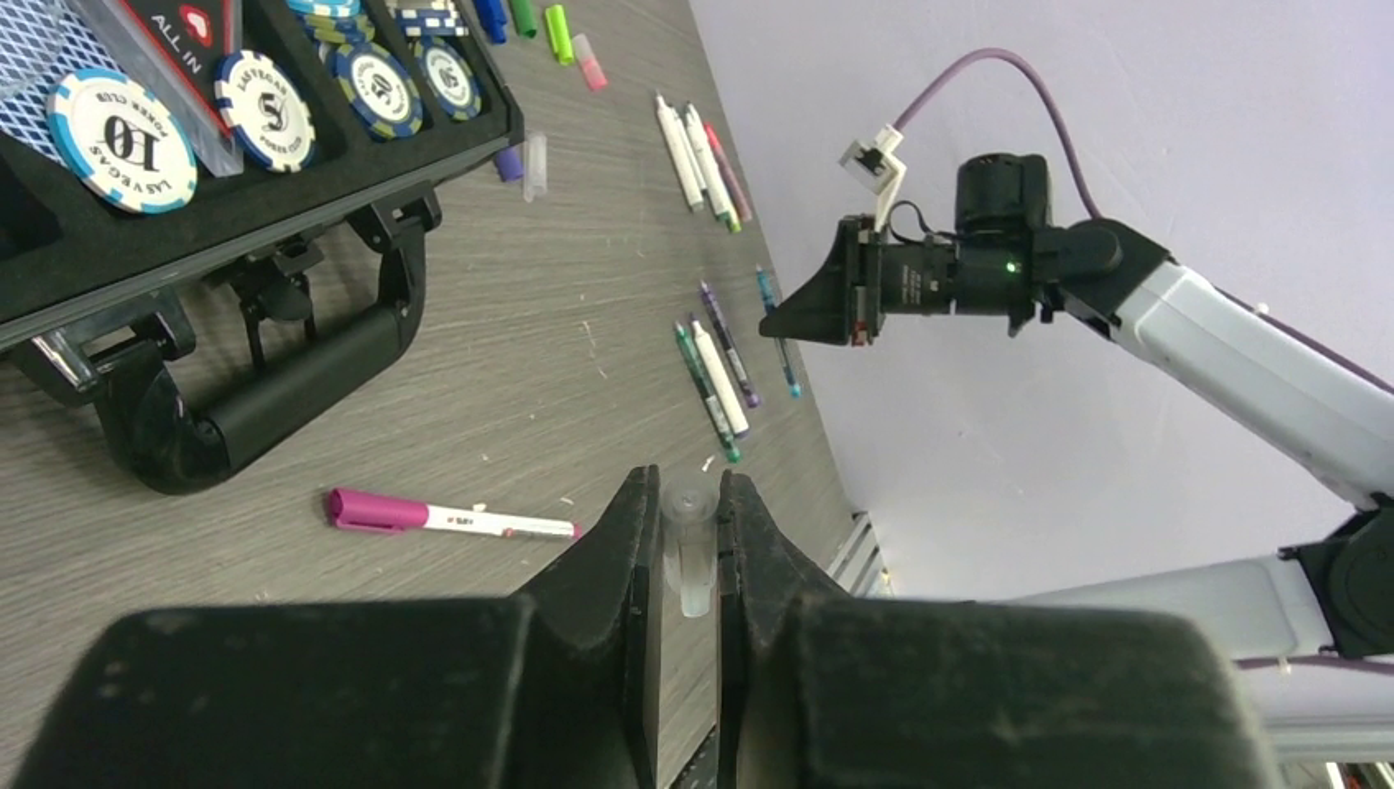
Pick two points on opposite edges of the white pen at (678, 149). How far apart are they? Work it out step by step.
Actual size ≈ 10.4 cm
Edge pixels: (659, 95), (699, 206)
Apparent size = sqrt((699 - 659)^2 + (206 - 95)^2) = 118 px
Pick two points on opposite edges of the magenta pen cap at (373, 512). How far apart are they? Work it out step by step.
Actual size ≈ 4.0 cm
Edge pixels: (328, 505), (427, 522)
Apparent size = sqrt((427 - 328)^2 + (522 - 505)^2) = 100 px
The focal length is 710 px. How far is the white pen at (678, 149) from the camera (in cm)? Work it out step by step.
Depth = focal length * actual size / apparent size = 710 * 10.4 / 118 = 62.6 cm
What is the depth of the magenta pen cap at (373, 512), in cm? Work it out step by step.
Depth = focal length * actual size / apparent size = 710 * 4.0 / 100 = 28.4 cm
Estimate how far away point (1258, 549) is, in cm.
67.1
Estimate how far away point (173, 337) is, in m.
0.20
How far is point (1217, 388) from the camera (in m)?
0.45
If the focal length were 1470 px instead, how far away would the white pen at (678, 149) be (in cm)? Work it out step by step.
Depth = focal length * actual size / apparent size = 1470 * 10.4 / 118 = 129.6 cm
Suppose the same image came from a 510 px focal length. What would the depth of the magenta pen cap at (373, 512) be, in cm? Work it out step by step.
Depth = focal length * actual size / apparent size = 510 * 4.0 / 100 = 20.4 cm
